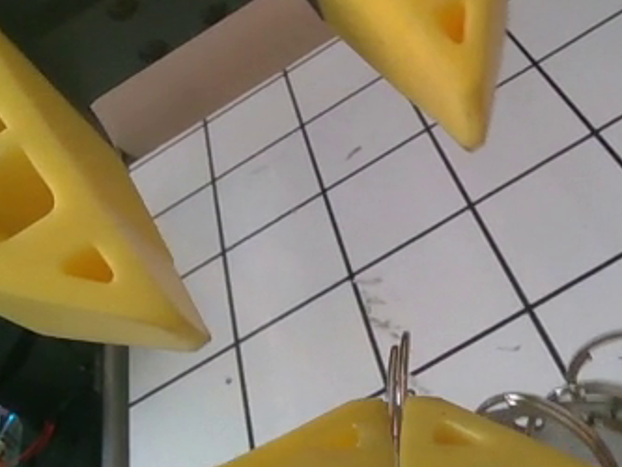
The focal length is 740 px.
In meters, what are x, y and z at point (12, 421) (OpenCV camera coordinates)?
(-0.237, 0.149, 0.628)

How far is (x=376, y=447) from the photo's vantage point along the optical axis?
0.259 feet

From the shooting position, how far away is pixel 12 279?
10.0cm

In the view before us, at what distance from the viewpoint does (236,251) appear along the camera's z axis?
627 mm

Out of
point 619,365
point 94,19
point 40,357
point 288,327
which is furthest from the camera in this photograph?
point 40,357

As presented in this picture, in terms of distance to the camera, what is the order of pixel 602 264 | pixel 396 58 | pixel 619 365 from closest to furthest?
pixel 396 58
pixel 619 365
pixel 602 264

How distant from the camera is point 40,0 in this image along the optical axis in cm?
14.2

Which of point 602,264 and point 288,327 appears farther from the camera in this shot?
point 288,327

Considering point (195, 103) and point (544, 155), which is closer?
point (544, 155)

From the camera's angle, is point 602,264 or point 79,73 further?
point 602,264

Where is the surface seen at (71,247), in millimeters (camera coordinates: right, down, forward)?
(-31, 2, 100)

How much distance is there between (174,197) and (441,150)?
28.4 cm

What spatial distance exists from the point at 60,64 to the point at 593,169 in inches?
15.84

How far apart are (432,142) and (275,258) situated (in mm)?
155

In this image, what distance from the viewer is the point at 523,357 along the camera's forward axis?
1.401 ft

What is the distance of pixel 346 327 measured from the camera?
20.22 inches

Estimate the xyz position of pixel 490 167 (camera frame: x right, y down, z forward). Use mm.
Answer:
(131, -48, 529)

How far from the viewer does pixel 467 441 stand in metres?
0.080

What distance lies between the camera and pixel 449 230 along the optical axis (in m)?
0.515

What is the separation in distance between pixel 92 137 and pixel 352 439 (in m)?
0.079

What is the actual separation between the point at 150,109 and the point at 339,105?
0.254m

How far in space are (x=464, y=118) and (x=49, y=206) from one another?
61 millimetres

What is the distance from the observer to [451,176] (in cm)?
54.5
